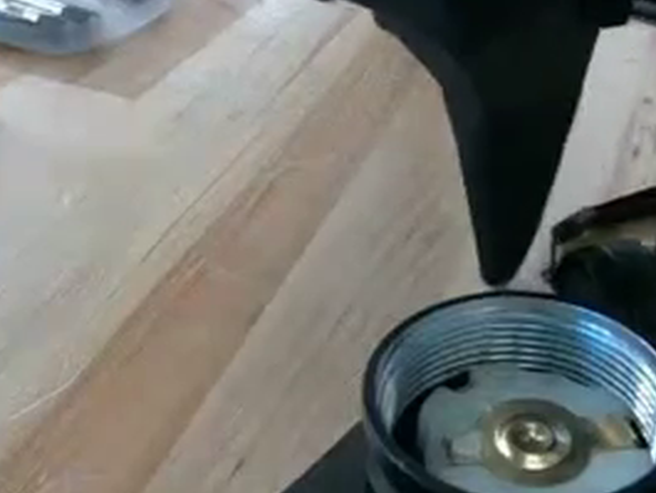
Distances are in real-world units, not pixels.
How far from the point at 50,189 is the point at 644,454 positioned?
21.9 centimetres

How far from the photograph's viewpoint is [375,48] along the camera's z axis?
34.8 cm

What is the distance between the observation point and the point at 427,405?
0.081 m

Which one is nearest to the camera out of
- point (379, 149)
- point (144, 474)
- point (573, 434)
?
point (573, 434)

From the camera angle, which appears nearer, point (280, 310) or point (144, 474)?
point (144, 474)

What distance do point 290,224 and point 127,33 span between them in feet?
0.475

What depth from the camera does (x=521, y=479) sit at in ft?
0.230

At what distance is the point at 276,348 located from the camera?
0.204 metres

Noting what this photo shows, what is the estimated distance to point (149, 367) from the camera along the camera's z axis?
198mm

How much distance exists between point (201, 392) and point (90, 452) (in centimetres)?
2.8

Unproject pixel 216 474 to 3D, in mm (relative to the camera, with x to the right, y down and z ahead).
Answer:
(-24, 49, 173)

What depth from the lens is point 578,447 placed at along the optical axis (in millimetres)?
73

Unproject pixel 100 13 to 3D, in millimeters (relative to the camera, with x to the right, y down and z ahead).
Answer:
(-92, -94, 348)

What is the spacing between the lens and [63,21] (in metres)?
0.329

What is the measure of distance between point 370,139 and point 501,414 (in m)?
0.217

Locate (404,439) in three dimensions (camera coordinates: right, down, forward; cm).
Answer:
(0.8, 1.9, 7.7)

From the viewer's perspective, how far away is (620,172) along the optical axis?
0.927 feet

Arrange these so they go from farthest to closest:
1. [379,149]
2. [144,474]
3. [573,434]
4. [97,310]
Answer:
[379,149]
[97,310]
[144,474]
[573,434]

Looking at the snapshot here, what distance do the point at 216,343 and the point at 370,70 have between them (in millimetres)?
164

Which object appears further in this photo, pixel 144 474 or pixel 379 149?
pixel 379 149

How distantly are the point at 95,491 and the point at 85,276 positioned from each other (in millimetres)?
72

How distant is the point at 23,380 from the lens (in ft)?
0.633

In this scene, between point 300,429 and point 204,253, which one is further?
point 204,253
